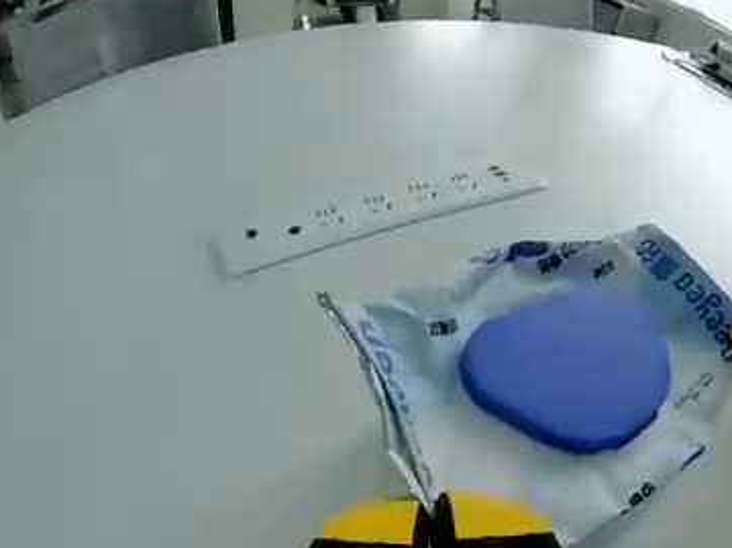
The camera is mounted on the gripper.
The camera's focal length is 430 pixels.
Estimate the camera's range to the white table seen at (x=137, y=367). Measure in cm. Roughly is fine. 24
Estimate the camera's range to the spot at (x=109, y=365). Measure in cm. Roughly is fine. 24
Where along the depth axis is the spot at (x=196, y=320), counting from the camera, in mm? 266
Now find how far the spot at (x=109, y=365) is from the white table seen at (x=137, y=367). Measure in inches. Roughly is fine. 1
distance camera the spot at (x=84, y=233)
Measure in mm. 330
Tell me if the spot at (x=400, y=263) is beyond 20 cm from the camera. Yes
